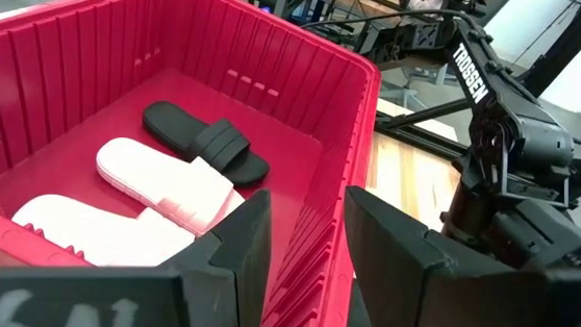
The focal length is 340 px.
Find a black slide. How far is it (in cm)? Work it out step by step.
Position in the image: (213, 142)
Opposite edges: (146, 109), (268, 171)
Size in the image = sqrt((268 - 146)^2 + (171 - 109)^2) = 137 px
True size: about 23.8 cm
Distance from the camera = focal length * true size / size in the image = 340 * 23.8 / 137 = 59.1 cm
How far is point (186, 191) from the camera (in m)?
0.464
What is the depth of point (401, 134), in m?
0.859
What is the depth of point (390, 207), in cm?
8.8
